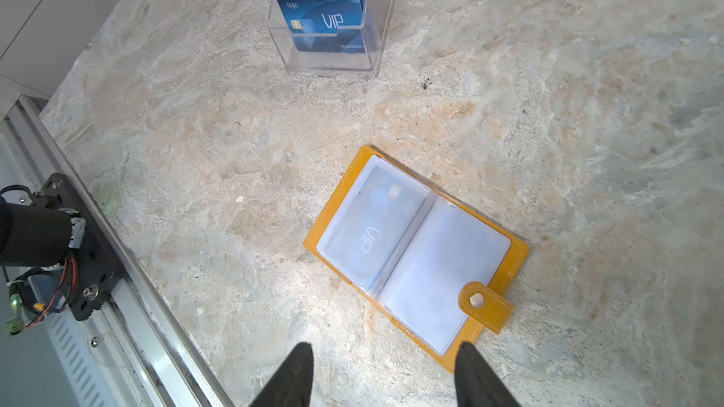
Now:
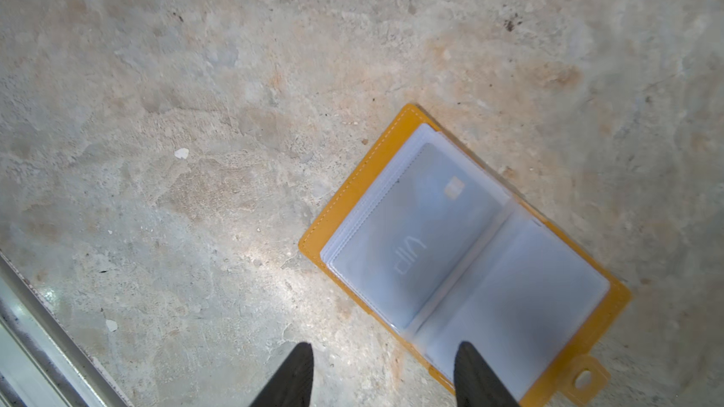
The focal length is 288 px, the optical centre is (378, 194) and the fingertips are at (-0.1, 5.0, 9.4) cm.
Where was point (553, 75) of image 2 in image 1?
[456, 109]
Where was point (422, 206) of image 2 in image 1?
[375, 206]
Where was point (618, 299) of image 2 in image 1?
[520, 252]
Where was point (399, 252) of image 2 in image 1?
[363, 238]
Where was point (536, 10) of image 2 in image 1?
[440, 73]
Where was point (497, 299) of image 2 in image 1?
[430, 262]
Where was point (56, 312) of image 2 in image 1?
[171, 306]
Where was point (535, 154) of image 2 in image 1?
[451, 161]
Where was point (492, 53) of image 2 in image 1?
[415, 104]
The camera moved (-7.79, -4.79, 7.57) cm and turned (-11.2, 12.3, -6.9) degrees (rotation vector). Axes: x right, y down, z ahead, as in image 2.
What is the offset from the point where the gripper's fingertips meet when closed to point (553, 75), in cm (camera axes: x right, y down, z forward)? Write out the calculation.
Match in image 1: (456, 109)
Lens distortion: small
With the camera's turn undone = (456, 109) rotated by (11.2, -12.3, 6.9) degrees = (409, 55)
Parallax in x = 409 − 553 = -144 px
Pixels from centre = 409 − 378 = 31 px
Depth = (focal length × move right − pixels from centre × move ahead) / parallax = (288 × (-7.79) − 31 × 7.57) / (-144) = (-2243.52 − 234.67) / (-144) = -2478.19 / (-144) = 17.2 cm
Right of the camera ≈ 10.5 cm
Down from the camera ≈ -6.7 cm
Offset = (right, down, depth) − fingertips = (10.5, -6.7, 17.2) − (-0.1, 5.0, 9.4) = (10.6, -11.7, 7.8) cm
Between the fingers? no
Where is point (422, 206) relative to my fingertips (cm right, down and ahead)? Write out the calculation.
Match in image 1: (375, 206)
Lens distortion: small
With the camera's turn undone = (375, 206) rotated by (11.2, -12.3, 6.9) degrees = (314, 145)
Parallax in x = 314 − 422 = -108 px
Pixels from centre = 314 − 378 = -64 px
Depth = (focal length × move right − pixels from centre × move ahead) / parallax = (288 × (-7.79) − (-64) × 7.57) / (-108) = (-2243.52 − (-484.48)) / (-108) = -1759.04 / (-108) = 16.3 cm
Right of the camera = (x − centre x) × depth / focal length = (422 − 378) × 16.3 / 288 = 2.5 cm
Down from the camera = (y − centre y) × depth / focal length = (206 − 194) × 16.3 / 288 = 0.7 cm
Offset = (right, down, depth) − fingertips = (2.5, 0.7, 16.3) − (-0.1, 5.0, 9.4) = (2.6, -4.3, 6.9) cm
Between the fingers? no
